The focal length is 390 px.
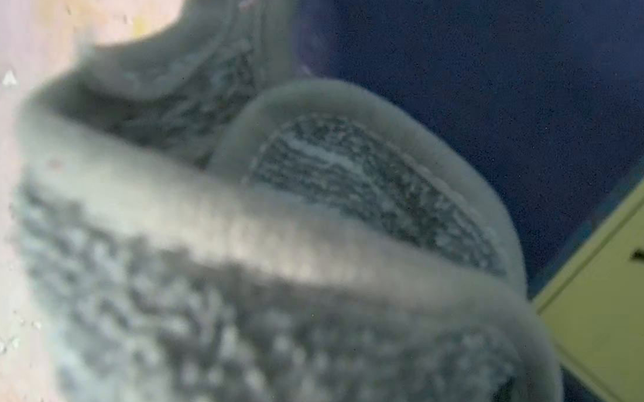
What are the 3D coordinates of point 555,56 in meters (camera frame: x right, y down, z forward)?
(0.042, -0.024, 0.065)

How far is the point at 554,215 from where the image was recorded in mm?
74

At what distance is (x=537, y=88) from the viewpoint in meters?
0.067

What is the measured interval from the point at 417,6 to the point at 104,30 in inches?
3.91

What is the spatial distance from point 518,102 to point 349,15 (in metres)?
0.038

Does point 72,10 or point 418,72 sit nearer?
point 418,72

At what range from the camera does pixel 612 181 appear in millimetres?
68

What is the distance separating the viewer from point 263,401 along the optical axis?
47 millimetres

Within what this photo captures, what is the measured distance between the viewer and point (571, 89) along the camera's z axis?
6.6cm

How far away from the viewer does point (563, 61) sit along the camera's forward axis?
0.215 feet

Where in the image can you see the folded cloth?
[291,313]

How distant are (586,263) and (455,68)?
0.147 ft

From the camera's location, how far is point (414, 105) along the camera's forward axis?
0.252 feet

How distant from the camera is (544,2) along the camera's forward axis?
6.5cm

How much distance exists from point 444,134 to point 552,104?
0.020 metres

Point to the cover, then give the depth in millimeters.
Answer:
(474, 9), 68 millimeters

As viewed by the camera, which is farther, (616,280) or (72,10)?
(72,10)

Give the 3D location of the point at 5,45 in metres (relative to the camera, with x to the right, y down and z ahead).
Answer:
(-0.107, -0.050, 0.146)
